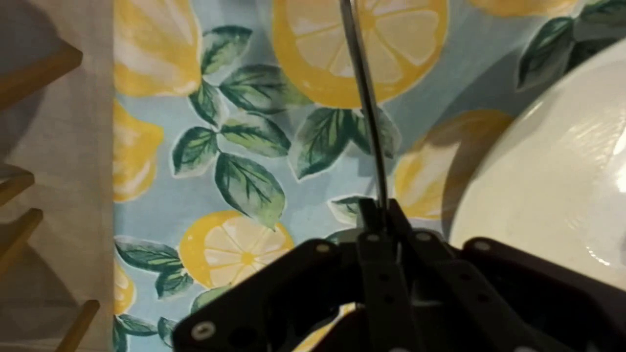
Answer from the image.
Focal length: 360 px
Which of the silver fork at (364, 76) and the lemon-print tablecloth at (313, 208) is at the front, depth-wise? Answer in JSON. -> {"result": "silver fork"}
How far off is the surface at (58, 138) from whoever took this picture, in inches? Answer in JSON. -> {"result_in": 37.5}
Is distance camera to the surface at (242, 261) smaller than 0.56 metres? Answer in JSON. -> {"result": true}
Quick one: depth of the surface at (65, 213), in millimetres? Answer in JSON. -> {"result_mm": 1082}
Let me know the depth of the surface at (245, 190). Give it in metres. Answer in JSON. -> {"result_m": 0.204}
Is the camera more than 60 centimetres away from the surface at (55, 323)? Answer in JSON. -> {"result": true}
